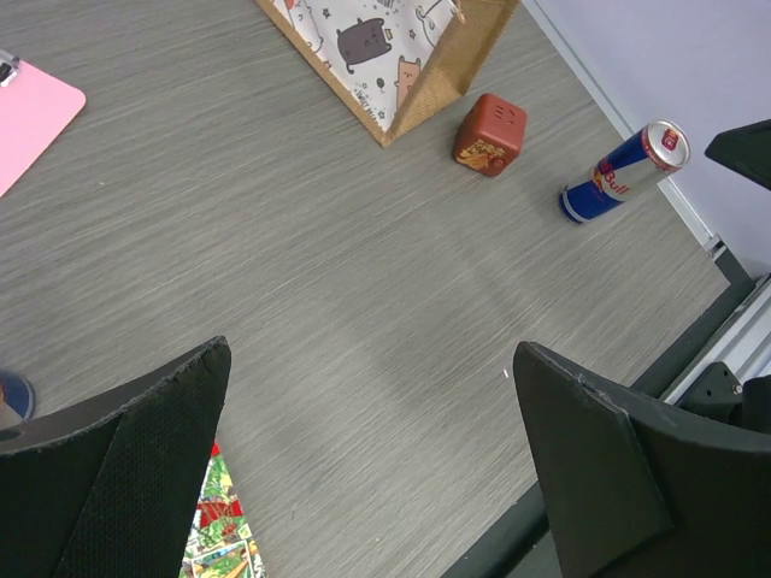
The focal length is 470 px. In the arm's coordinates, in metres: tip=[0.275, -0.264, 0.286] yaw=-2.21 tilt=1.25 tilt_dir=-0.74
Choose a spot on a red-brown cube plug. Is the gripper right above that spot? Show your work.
Red-brown cube plug: at (489, 134)
Going straight down, the gripper lands at: (284, 422)
Gap right in the image ≈ 0.176 m
Gap up in the image ≈ 0.280 m
Image right, in the arm's axes = (cos(yaw), sin(yaw)) = (cos(-2.21), sin(-2.21)) = (-0.597, -0.803)
Image up, in the arm's axes = (-sin(yaw), cos(yaw)) = (0.803, -0.597)
Move = gap right * image right + gap up * image up = 0.176 * (-0.597, -0.803) + 0.280 * (0.803, -0.597) = (0.120, -0.308) m
Target = tip + move = (0.275, -0.264) + (0.120, -0.308) = (0.395, -0.572) m
Length of the move = sqrt(0.120^2 + (-0.308)^2) = 0.331 m
Lined up (within 0.02 m)? 0.331 >= 0.02, so no
